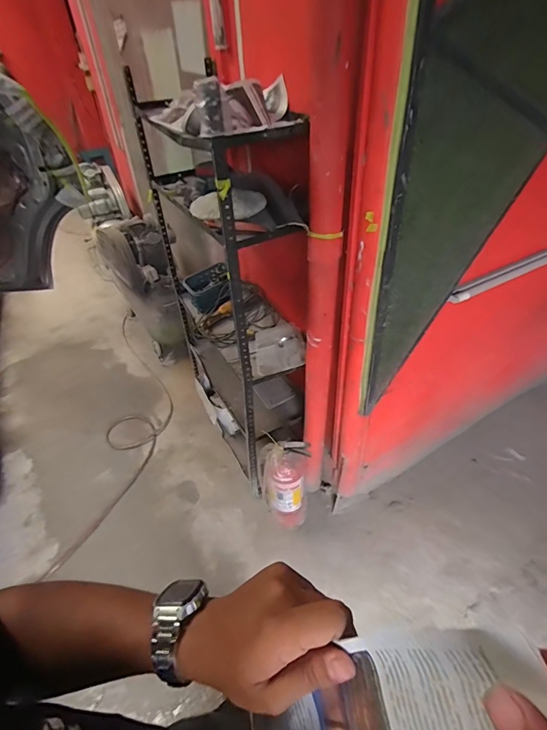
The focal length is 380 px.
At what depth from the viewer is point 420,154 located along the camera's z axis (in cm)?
80.1

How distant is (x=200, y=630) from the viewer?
0.299 meters

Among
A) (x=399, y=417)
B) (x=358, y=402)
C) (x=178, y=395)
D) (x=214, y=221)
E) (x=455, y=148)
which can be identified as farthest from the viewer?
(x=178, y=395)

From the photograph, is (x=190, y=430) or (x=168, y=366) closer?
(x=190, y=430)

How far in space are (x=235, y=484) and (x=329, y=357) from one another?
82.4 centimetres

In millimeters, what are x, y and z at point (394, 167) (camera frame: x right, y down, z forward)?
(256, -420, 812)

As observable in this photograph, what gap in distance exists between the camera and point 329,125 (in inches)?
33.00

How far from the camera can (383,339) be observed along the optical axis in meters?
1.112

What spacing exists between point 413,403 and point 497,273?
1.971 feet

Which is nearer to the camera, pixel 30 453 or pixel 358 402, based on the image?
pixel 358 402

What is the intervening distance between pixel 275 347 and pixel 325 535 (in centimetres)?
85.5

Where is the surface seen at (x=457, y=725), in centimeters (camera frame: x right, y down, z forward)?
(9.0, 17.7, 18.7)

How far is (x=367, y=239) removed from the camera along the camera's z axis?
95.0 cm

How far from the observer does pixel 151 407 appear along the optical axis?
2.206 meters

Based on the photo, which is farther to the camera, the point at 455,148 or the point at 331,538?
the point at 331,538

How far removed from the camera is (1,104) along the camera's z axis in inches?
63.45

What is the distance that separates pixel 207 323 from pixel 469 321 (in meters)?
1.082

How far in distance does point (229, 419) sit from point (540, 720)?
1.871 metres

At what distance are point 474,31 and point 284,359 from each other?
957 millimetres

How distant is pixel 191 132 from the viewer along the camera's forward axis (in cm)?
96.5

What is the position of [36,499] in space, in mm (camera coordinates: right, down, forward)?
(-1092, 620, 1764)

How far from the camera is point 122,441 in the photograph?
6.665 feet

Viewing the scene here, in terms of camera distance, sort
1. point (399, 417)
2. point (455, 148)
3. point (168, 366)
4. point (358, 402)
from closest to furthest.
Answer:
point (455, 148)
point (358, 402)
point (399, 417)
point (168, 366)
